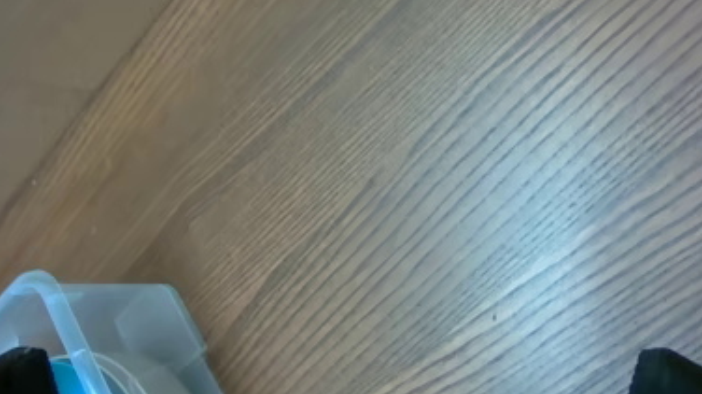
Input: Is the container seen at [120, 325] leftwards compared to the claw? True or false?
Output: true
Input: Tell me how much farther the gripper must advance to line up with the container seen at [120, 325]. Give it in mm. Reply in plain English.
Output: Something like 320 millimeters.
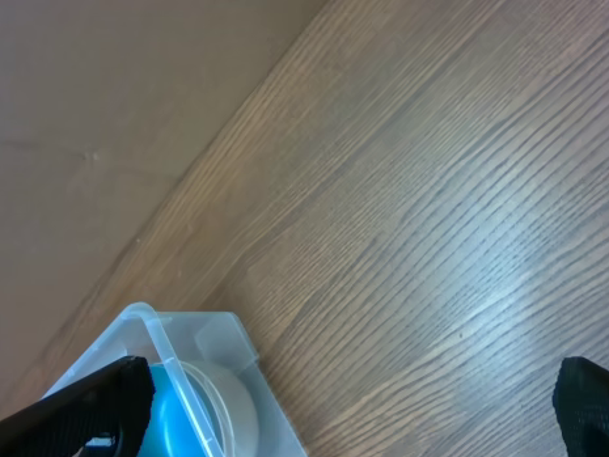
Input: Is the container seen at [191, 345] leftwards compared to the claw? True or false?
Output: true
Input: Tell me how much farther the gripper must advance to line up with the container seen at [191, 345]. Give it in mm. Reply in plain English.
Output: Something like 306 millimeters.
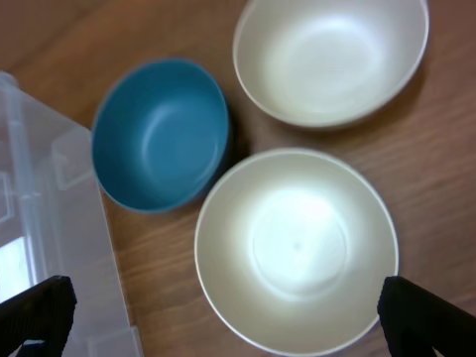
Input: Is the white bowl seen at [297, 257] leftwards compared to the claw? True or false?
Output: false
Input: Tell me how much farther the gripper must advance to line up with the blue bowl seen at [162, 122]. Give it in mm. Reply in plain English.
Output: Something like 327 millimeters.
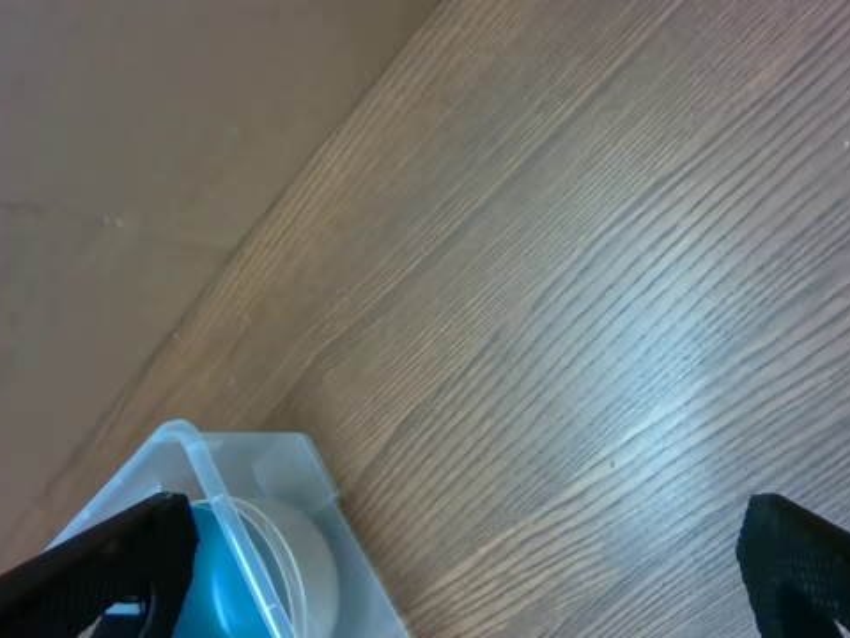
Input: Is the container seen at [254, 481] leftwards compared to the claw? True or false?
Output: true
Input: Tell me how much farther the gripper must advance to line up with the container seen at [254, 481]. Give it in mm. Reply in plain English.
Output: Something like 301 millimeters.
